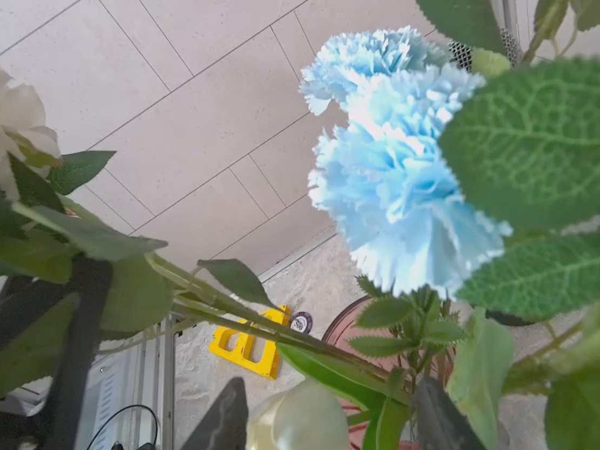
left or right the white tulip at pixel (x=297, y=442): Left.
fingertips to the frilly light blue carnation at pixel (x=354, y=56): 0.125 m.
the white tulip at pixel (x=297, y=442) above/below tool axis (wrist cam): 0.057 m down.
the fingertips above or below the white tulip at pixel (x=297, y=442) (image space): Above.
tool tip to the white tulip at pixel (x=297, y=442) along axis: 0.020 m.
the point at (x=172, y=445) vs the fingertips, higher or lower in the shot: Lower.
